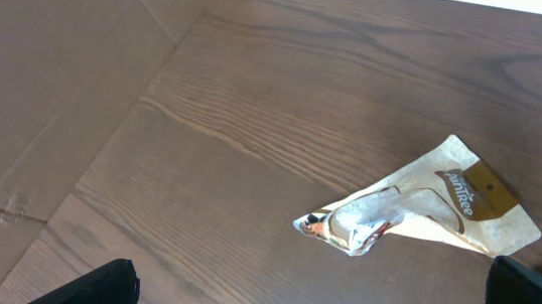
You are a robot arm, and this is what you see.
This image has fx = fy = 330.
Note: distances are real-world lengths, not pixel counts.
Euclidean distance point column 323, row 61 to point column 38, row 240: 21.2 in
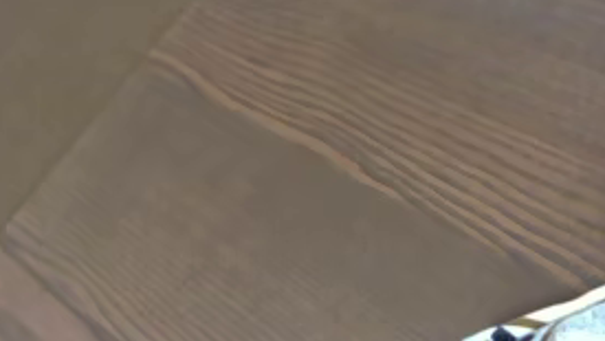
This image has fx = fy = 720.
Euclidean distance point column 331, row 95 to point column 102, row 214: 7.8 in
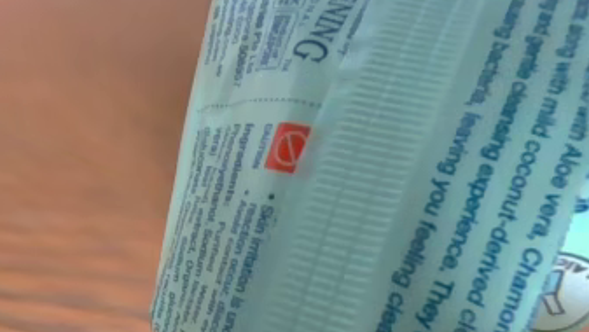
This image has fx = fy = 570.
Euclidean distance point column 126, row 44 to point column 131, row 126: 1.6 in
